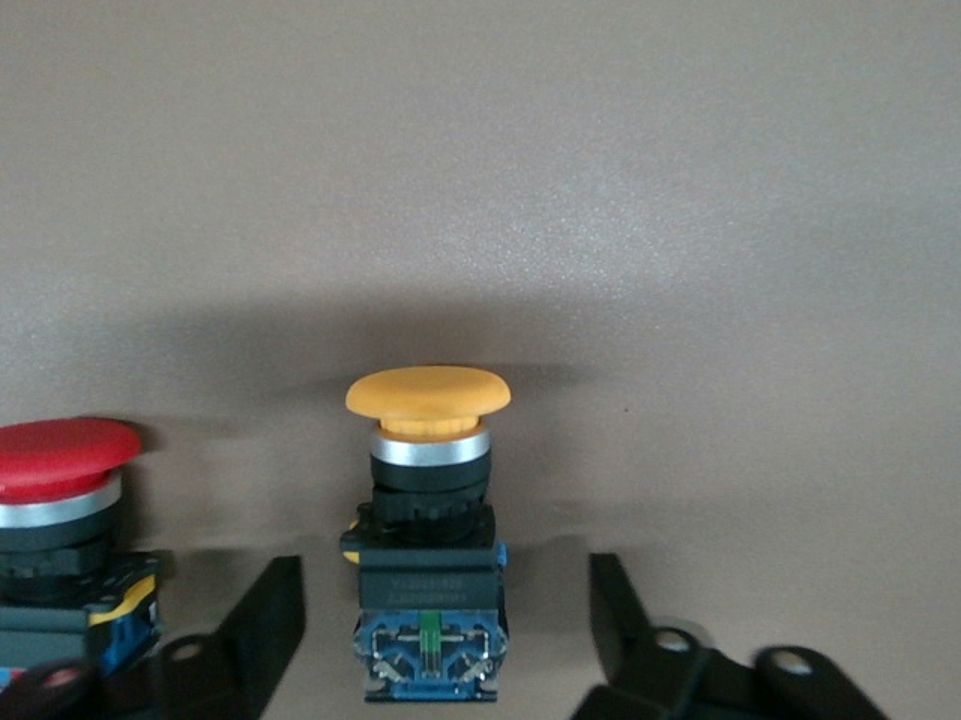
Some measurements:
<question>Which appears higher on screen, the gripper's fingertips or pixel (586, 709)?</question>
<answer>the gripper's fingertips</answer>
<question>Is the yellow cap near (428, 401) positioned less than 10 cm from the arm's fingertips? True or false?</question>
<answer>true</answer>
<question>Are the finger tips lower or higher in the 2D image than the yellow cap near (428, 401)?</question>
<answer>lower</answer>
